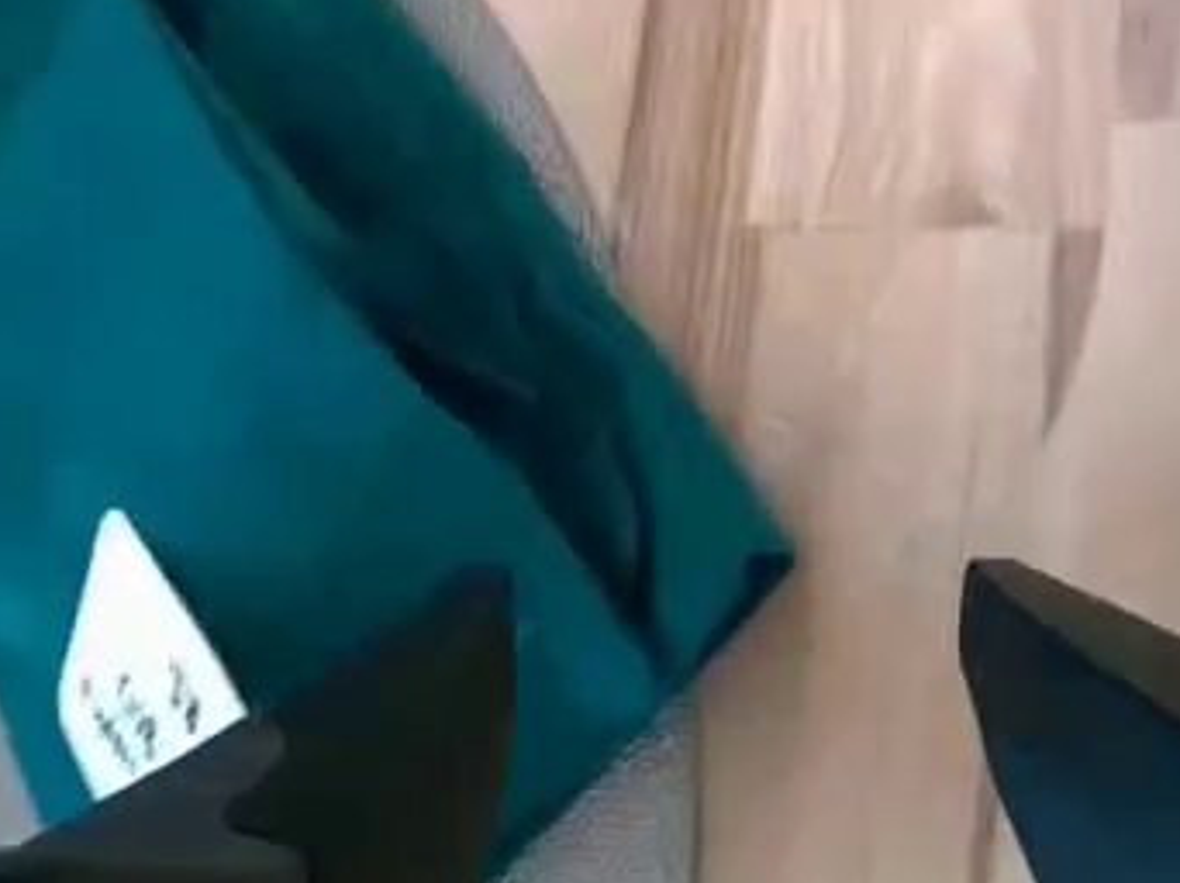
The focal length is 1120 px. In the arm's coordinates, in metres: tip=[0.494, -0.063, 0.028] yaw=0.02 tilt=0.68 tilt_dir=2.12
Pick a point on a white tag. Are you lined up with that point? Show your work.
White tag: pixel (146, 691)
Where the gripper would land if lowered vertically: (822, 621)
Error right in the picture ≈ -0.078 m
Error up in the picture ≈ -0.008 m
Picture right, in the arm's axes = (cos(yaw), sin(yaw)) = (cos(0.02), sin(0.02)) = (1.000, 0.020)
Picture up, in the arm's axes = (-sin(yaw), cos(yaw)) = (-0.020, 1.000)
Move = error right * picture right + error up * picture up = -0.078 * (1.000, 0.020) + (-0.008) * (-0.020, 1.000) = (-0.078, -0.010) m
Target = tip + move = (0.494, -0.063) + (-0.078, -0.010) = (0.416, -0.073) m
Distance to move = sqrt((-0.078)^2 + (-0.010)^2) = 0.079 m
Lined up (within 0.02 m)? 0.079 >= 0.02, so no
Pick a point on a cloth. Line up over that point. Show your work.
Cloth: pixel (215, 301)
Where the gripper would land if lowered vertically: (822, 621)
Error right in the picture ≈ -0.076 m
Error up in the picture ≈ 0.043 m
Picture right, in the arm's axes = (cos(yaw), sin(yaw)) = (cos(0.02), sin(0.02)) = (1.000, 0.020)
Picture up, in the arm's axes = (-sin(yaw), cos(yaw)) = (-0.020, 1.000)
Move = error right * picture right + error up * picture up = -0.076 * (1.000, 0.020) + 0.043 * (-0.020, 1.000) = (-0.077, 0.041) m
Target = tip + move = (0.494, -0.063) + (-0.077, 0.041) = (0.417, -0.022) m
Distance to move = sqrt((-0.077)^2 + 0.041^2) = 0.087 m
Already lined up (within 0.02 m)? 0.087 >= 0.02, so no
